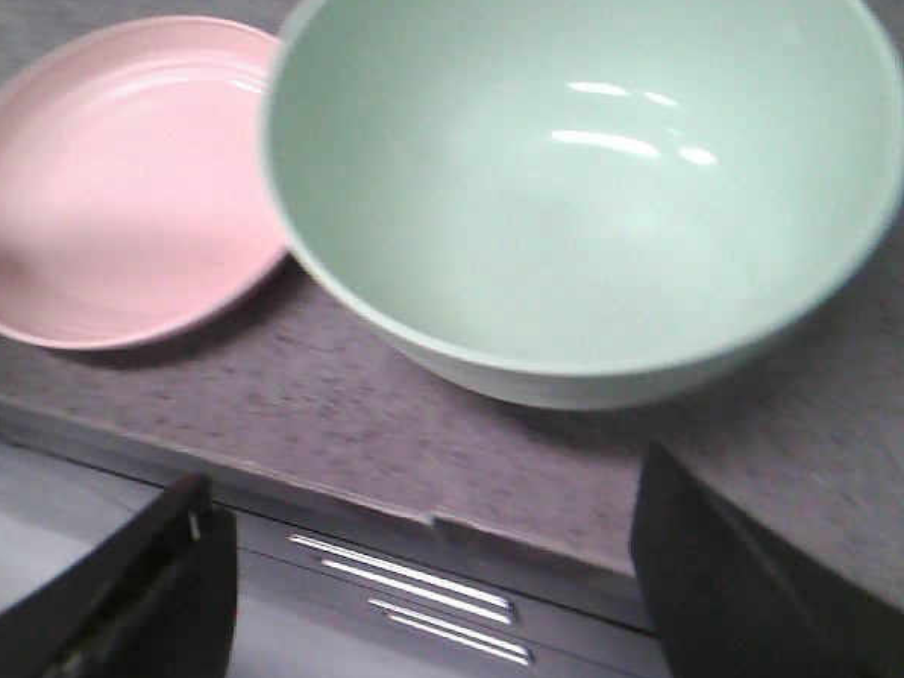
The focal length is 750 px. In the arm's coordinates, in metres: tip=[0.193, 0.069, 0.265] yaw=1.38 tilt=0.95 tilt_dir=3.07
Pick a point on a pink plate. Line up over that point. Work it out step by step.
Pink plate: pixel (106, 217)
Spot straight below the gripper: (513, 674)
Offset right in the image ≈ -0.182 m
Offset up in the image ≈ 0.211 m
Image right, in the arm's axes = (cos(yaw), sin(yaw)) = (cos(1.38), sin(1.38)) = (0.190, 0.982)
Image up, in the arm's axes = (-sin(yaw), cos(yaw)) = (-0.982, 0.190)
Move = offset right × image right + offset up × image up = -0.182 × (0.190, 0.982) + 0.211 × (-0.982, 0.190) = (-0.242, -0.139) m
Target = tip + move = (0.193, 0.069) + (-0.242, -0.139) = (-0.049, -0.070) m
Distance to move = √((-0.242)² + (-0.139)²) = 0.279 m
Already lined up (within 0.02 m)? 0.279 ≥ 0.02, so no
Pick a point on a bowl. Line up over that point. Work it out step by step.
Bowl: pixel (578, 184)
Spot straight below the gripper: (513, 674)
Offset right in the image ≈ 0.046 m
Offset up in the image ≈ 0.189 m
Image right, in the arm's axes = (cos(yaw), sin(yaw)) = (cos(1.38), sin(1.38)) = (0.190, 0.982)
Image up, in the arm's axes = (-sin(yaw), cos(yaw)) = (-0.982, 0.190)
Move = offset right × image right + offset up × image up = 0.046 × (0.190, 0.982) + 0.189 × (-0.982, 0.190) = (-0.177, 0.081) m
Target = tip + move = (0.193, 0.069) + (-0.177, 0.081) = (0.016, 0.150) m
Distance to move = √((-0.177)² + 0.081²) = 0.195 m
Already lined up (within 0.02 m)? 0.195 ≥ 0.02, so no
